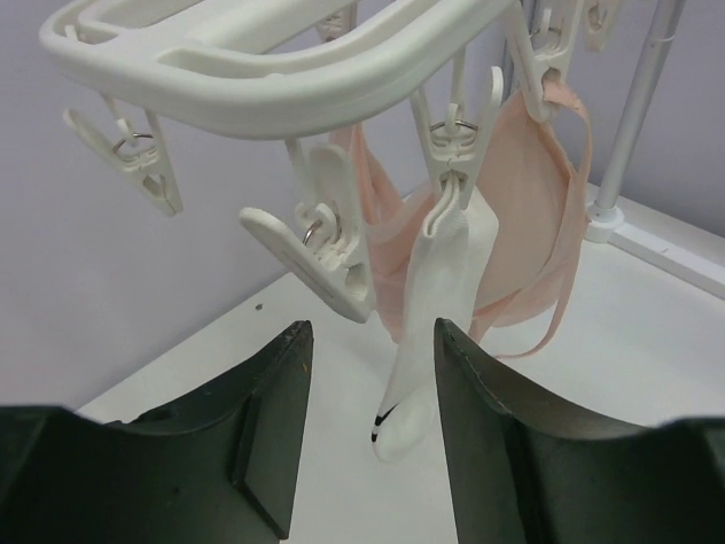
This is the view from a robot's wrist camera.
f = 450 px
[INFO] nearer the camera, the spot at 96,100 or the spot at 681,352: spot at 96,100
[INFO] viewer distance to the spot at 560,411 (inches): 2.9
[INFO] straight-line distance the spot at 266,529 to the spot at 96,100 (inches): 15.3
[INFO] line length the spot at 560,411 to the spot at 13,137 (inches): 16.5
[INFO] distance between the spot at 79,212 and the spot at 661,51 (inches): 22.0
[INFO] sensor-to-spot at 661,51 distance (inches): 16.4
[INFO] viewer distance to the spot at 13,137 (inches): 13.4
